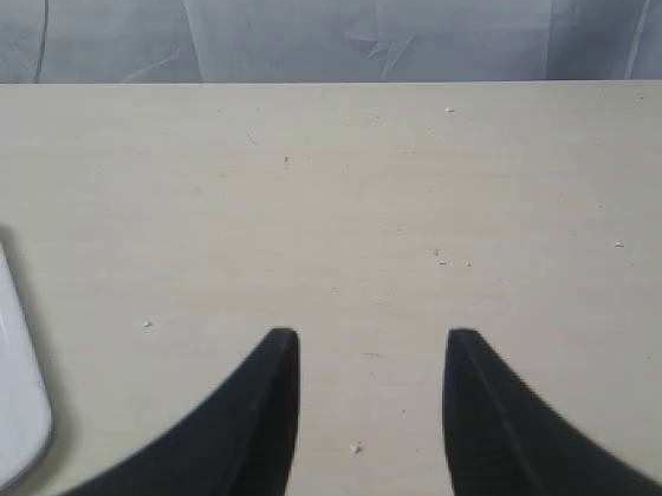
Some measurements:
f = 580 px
For the TCP to aim directly at the tray near (18, 405), the required in-plane correction is 186 millimetres to the left and 130 millimetres down.
To be level with the tray near (18, 405), the gripper must still advance 155 millimetres.
